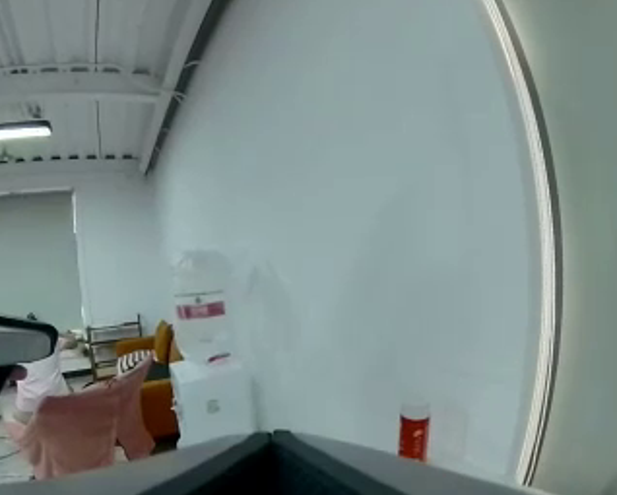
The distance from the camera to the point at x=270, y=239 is 1.15 metres.
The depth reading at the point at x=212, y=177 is 1.70 metres.
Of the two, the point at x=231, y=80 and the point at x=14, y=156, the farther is the point at x=14, y=156.
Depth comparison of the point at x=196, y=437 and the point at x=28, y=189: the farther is the point at x=28, y=189.
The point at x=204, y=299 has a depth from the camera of 1.11 metres.
